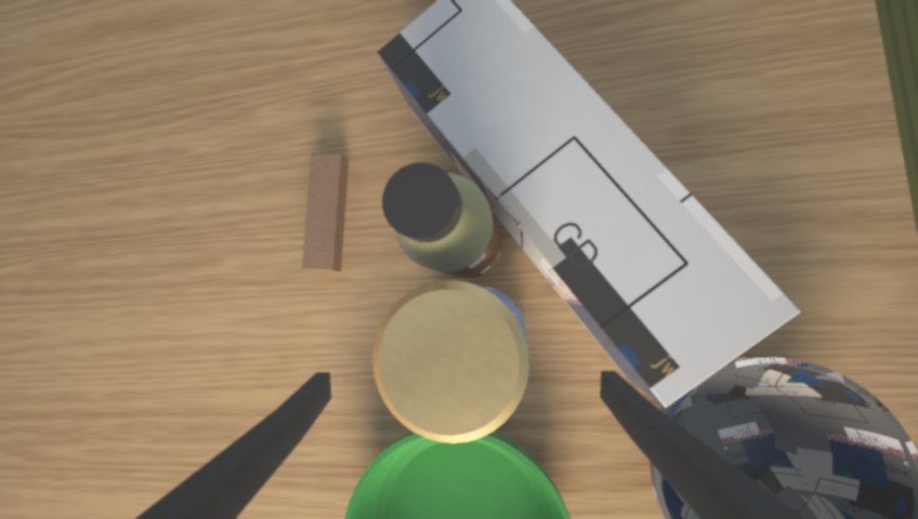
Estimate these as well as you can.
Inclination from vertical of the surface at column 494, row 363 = 90°
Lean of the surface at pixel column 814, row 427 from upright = 35°
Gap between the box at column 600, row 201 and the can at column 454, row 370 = 2.8 centimeters
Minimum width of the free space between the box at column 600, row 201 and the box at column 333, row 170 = 6.3 centimeters
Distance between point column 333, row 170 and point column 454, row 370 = 19.9 centimeters
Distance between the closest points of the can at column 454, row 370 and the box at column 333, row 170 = 8.4 centimeters
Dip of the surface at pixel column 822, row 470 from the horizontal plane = 55°
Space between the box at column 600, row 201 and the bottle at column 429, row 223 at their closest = 0.5 centimeters
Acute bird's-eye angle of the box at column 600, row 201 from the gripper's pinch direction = 53°
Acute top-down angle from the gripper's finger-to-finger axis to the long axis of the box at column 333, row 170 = 87°
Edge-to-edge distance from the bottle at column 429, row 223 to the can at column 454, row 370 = 0.6 centimeters
